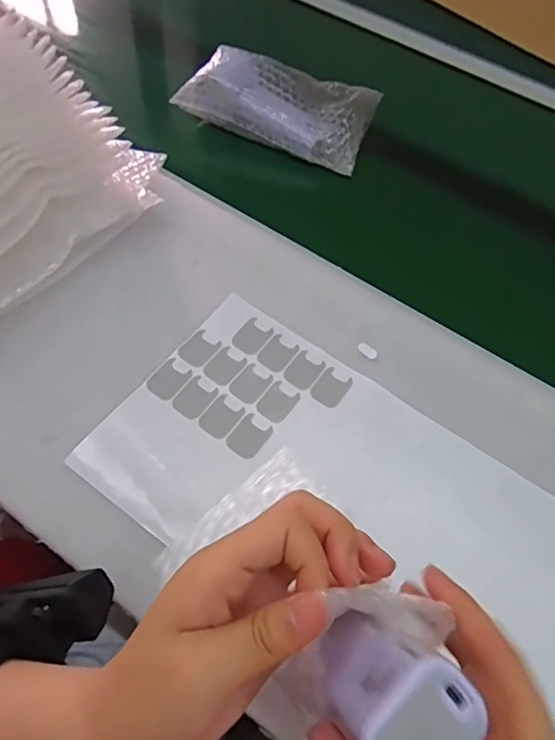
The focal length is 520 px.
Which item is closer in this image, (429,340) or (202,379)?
(202,379)

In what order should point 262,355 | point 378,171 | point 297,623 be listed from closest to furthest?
point 297,623
point 262,355
point 378,171

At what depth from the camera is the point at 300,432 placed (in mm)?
393

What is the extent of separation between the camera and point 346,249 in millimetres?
590

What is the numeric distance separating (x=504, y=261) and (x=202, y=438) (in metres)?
0.403

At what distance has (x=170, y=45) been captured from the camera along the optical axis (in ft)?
3.167

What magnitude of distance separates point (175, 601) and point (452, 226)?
516 mm

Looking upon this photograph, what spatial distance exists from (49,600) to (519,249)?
0.558 m

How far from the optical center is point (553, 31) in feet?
2.392

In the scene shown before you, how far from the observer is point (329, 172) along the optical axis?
565mm

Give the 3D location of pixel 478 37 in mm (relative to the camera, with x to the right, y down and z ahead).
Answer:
(294, -484, 752)

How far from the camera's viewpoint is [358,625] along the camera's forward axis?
223 mm

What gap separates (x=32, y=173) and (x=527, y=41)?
2.316 ft

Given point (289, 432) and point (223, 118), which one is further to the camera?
point (223, 118)

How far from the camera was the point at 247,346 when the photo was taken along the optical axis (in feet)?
1.410

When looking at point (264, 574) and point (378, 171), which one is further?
point (378, 171)

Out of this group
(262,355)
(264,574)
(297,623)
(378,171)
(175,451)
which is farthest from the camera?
(378,171)

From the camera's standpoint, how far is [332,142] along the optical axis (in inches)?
21.48

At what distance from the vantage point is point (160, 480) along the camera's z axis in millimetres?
367

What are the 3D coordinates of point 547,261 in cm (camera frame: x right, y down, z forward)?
(30.1, -12.1, 57.4)

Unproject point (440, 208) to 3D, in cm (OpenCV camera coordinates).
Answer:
(18.1, -17.9, 57.2)

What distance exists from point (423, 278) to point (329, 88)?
0.235 m
